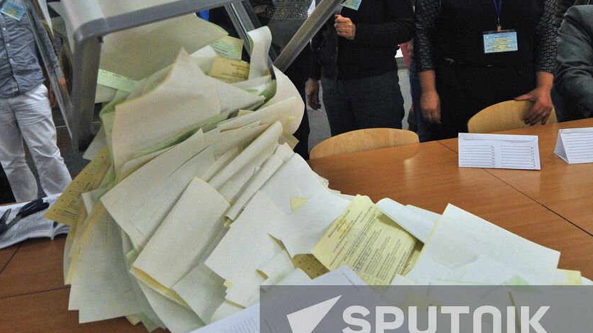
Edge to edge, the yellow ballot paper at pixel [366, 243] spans 0.13 meters.
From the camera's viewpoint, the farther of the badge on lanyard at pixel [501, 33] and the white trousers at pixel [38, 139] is the white trousers.
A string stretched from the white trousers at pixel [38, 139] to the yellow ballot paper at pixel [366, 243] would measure 2.15 meters.
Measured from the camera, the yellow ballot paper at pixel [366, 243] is 1.00 meters away.
